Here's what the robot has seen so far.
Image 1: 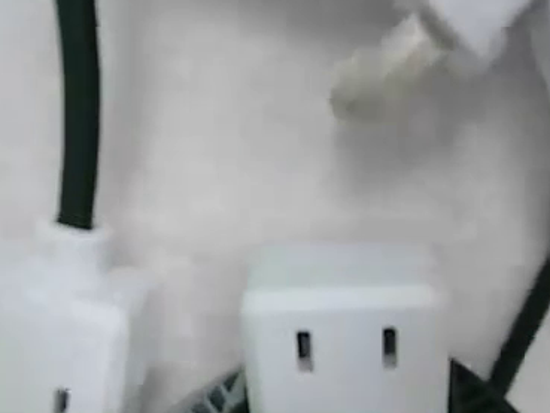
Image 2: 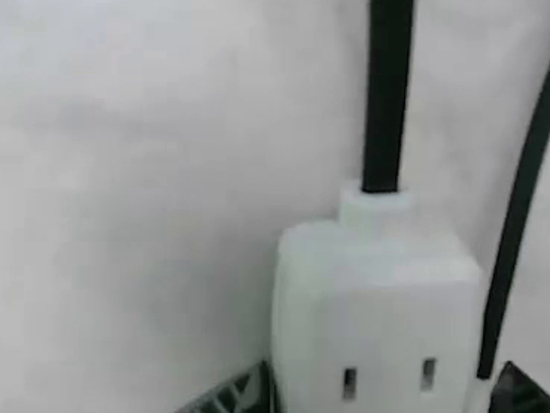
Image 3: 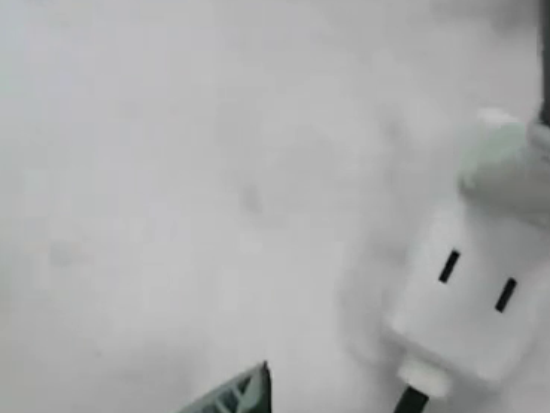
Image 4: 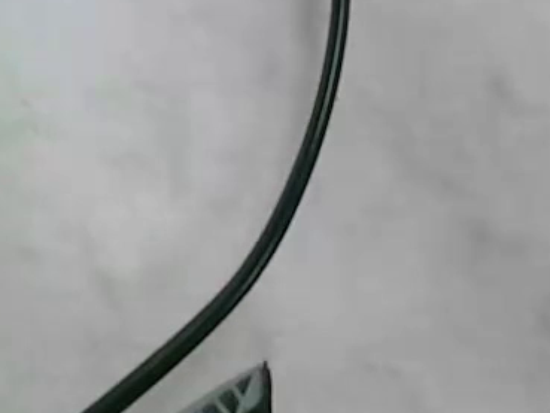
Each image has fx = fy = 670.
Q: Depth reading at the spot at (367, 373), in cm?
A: around 14.5 centimetres
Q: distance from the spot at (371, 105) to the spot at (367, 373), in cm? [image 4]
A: around 5.8 centimetres
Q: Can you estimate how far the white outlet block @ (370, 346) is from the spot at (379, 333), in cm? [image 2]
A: around 0.3 centimetres
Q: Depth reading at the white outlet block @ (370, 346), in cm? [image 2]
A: around 10.5 centimetres
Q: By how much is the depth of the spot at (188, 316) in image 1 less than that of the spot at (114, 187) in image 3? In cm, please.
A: 5.1 centimetres
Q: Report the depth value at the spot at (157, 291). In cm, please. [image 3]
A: around 17.6 centimetres
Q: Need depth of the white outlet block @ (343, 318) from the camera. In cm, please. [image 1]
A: around 9.8 centimetres
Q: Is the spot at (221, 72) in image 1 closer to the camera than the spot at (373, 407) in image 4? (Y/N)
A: Y
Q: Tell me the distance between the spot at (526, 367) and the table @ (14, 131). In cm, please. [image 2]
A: around 11.3 centimetres
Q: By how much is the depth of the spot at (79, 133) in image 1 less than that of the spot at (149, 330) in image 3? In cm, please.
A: 6.6 centimetres
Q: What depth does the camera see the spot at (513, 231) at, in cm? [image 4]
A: around 14.0 centimetres
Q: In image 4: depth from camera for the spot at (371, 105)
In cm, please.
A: around 14.3 centimetres
